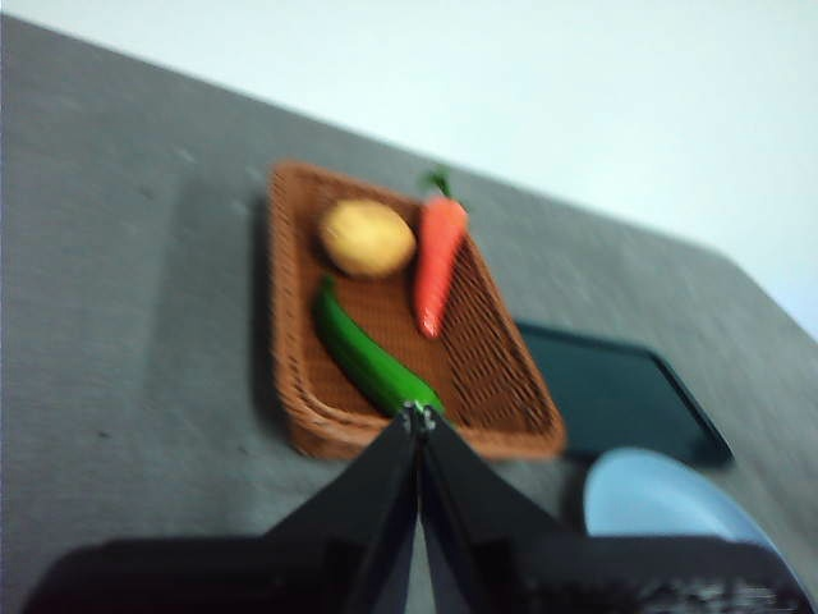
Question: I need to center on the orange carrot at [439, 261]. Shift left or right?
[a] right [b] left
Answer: [a] right

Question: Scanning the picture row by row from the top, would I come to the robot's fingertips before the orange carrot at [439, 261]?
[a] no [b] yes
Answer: [a] no

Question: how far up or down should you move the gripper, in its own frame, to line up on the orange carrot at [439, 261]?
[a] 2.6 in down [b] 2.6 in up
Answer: [a] 2.6 in down

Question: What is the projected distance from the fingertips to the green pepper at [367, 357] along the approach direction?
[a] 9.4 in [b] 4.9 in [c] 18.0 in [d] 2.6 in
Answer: [a] 9.4 in

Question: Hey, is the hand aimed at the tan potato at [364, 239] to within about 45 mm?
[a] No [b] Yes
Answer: [a] No

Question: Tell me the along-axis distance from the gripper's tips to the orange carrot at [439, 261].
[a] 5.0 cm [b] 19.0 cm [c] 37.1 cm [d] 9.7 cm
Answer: [c] 37.1 cm

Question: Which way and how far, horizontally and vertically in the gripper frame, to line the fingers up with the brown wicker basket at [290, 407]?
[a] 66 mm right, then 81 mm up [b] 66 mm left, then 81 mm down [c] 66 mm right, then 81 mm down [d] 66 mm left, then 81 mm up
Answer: [b] 66 mm left, then 81 mm down

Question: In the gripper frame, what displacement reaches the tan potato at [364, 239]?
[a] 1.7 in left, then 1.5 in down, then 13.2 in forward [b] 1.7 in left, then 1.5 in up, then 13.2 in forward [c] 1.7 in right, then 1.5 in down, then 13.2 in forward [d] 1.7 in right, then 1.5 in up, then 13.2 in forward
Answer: [a] 1.7 in left, then 1.5 in down, then 13.2 in forward

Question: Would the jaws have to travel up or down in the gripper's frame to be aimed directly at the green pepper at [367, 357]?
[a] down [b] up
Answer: [a] down

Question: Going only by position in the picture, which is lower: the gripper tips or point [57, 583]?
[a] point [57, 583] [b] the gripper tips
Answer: [a] point [57, 583]

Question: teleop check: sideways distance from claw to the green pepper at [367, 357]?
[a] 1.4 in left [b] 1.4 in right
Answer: [a] 1.4 in left

